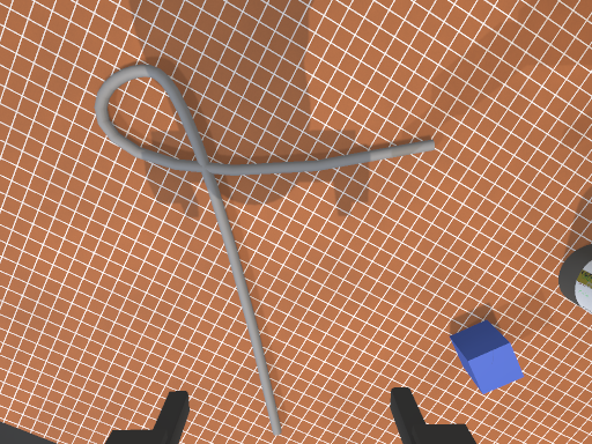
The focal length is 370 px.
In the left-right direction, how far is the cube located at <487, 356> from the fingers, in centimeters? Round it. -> right: 12
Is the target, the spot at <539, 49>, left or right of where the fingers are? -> right
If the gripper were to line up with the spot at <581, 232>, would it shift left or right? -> right
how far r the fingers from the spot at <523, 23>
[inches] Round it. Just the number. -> 9
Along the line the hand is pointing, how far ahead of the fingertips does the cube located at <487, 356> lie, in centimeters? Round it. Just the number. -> 7
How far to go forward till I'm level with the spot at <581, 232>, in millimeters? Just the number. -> 102
